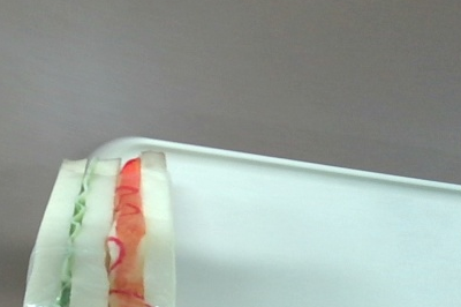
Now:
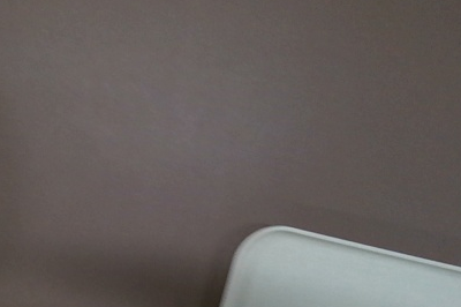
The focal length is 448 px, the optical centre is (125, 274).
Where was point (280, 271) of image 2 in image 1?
hidden
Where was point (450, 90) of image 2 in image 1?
out of view
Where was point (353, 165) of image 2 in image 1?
[210, 53]
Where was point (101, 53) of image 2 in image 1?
out of view
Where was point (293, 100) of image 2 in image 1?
out of view
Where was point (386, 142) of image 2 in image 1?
[246, 19]
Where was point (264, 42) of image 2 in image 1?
out of view
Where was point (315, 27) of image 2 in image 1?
out of view
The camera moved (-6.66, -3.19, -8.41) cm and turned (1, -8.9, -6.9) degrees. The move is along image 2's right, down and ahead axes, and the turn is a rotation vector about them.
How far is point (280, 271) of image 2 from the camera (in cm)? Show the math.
Same point in image 1: hidden, so can't triangulate
Estimated depth ≈ 34.6 cm
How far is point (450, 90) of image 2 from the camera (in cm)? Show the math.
Same point in image 1: out of view, so can't triangulate
Estimated depth ≈ 31.1 cm
